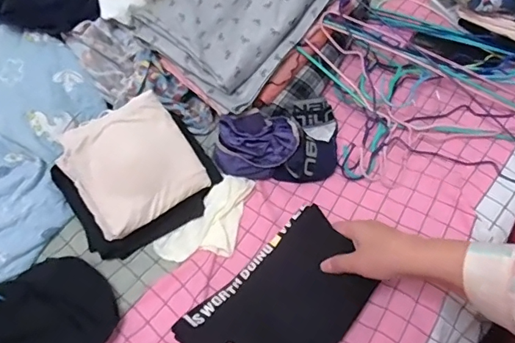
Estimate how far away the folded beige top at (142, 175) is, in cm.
65.7
